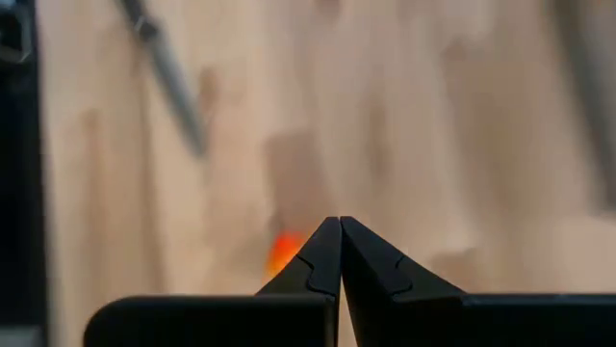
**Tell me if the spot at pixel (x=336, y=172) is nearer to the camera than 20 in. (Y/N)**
Y

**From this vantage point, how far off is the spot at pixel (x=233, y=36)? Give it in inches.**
9.4

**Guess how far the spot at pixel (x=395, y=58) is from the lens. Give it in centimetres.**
21.8

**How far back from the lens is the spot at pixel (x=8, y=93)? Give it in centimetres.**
26.3

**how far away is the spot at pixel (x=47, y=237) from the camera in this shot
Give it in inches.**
9.8

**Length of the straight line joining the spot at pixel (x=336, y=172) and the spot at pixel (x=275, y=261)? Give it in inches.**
2.9

